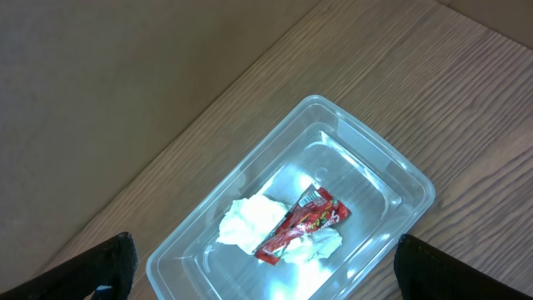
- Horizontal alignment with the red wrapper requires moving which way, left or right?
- right
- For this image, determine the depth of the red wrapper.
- 36.2 centimetres
